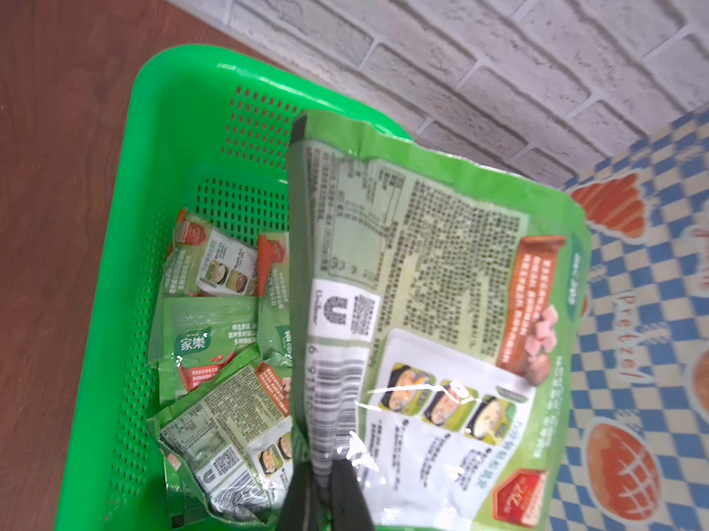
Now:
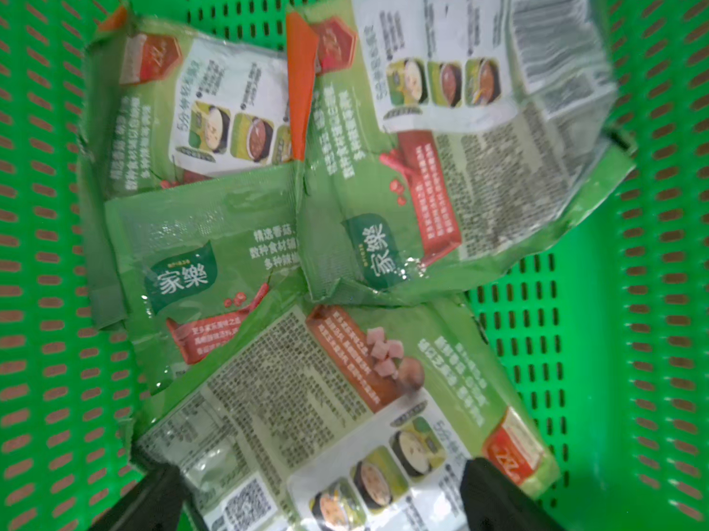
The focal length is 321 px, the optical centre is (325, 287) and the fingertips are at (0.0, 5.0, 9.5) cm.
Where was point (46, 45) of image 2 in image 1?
[154, 222]
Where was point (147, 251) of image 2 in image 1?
[179, 326]
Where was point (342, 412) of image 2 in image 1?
[271, 416]
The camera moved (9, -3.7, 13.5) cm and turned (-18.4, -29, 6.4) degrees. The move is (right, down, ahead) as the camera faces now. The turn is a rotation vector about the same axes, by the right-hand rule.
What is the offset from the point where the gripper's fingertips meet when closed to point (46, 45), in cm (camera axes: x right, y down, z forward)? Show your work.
In image 1: (154, 222)
Lens distortion: small
With the camera's turn undone = (154, 222) rotated by (18.4, 29, -6.4) degrees = (312, 130)
Parallax in x = 312 - 46 = 266 px
Pixels from centre = 312 - 325 = -13 px
Depth = (focal length * move right - pixels from centre * move ahead) / parallax = (321 * 9 - (-13) * 13.5) / 266 = (2889 - (-175.5)) / 266 = 3064.5 / 266 = 11.5 cm
Right of the camera: about -10.0 cm
Down from the camera: about -8.2 cm
Offset = (right, down, depth) - fingertips = (-10.0, -8.2, 11.5) - (0.0, 5.0, 9.5) = (-10.0, -13.2, 2.0) cm
Between the fingers? no
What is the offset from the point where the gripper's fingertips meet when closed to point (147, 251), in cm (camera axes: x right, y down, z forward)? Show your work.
In image 1: (179, 326)
Lens distortion: small
With the camera's turn undone = (179, 326) rotated by (18.4, 29, -6.4) degrees = (350, 227)
Parallax in x = 350 - 147 = 203 px
Pixels from centre = 350 - 325 = 25 px
Depth = (focal length * move right - pixels from centre * move ahead) / parallax = (321 * 9 - 25 * 13.5) / 203 = (2889 - 337.5) / 203 = 2551.5 / 203 = 12.6 cm
Right of the camera = (x - centre x) * depth / focal length = (147 - 325) * 12.6 / 321 = -7.0 cm
Down from the camera = (y - centre y) * depth / focal length = (251 - 287) * 12.6 / 321 = -1.4 cm
Offset = (right, down, depth) - fingertips = (-7.0, -1.4, 12.6) - (0.0, 5.0, 9.5) = (-7.0, -6.4, 3.1) cm
Between the fingers? no
